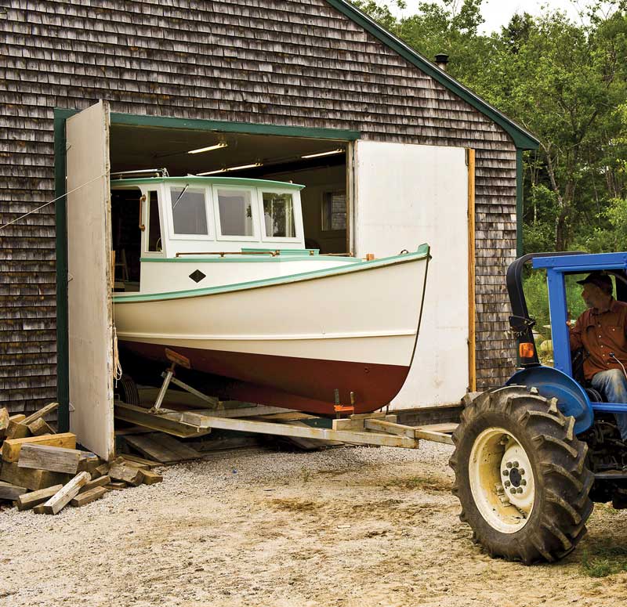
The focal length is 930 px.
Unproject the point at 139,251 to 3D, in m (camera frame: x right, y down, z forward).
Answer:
(-2.13, -0.63, 11.41)

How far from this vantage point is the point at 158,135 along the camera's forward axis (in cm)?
1264

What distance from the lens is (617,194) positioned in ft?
110

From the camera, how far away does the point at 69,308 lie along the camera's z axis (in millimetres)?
10109

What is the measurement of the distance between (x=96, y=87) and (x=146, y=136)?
2535 mm

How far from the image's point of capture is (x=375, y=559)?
249 inches

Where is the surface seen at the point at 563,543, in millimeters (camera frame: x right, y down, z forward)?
(1509, 1450, 5633)

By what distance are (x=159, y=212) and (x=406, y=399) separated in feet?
13.2

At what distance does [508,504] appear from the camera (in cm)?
627

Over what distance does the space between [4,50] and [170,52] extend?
1.87 meters

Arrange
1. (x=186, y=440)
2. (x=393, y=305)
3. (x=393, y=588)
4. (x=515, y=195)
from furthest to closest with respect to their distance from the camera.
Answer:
(x=515, y=195), (x=186, y=440), (x=393, y=305), (x=393, y=588)

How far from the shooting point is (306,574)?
6.03m

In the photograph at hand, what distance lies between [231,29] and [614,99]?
23983 mm

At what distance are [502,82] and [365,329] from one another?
2807cm

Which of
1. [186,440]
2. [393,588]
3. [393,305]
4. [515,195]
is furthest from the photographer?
[515,195]

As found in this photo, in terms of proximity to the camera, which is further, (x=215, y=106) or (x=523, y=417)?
(x=215, y=106)

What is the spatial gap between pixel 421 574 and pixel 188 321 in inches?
181

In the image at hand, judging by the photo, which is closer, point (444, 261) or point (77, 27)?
point (77, 27)

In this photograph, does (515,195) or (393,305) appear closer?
(393,305)

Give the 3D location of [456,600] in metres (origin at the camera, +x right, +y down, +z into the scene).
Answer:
(0.82, 1.71, 5.35)

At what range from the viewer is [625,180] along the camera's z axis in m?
33.3

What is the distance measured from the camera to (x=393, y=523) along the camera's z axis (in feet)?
24.1

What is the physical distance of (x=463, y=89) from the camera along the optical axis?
1265cm
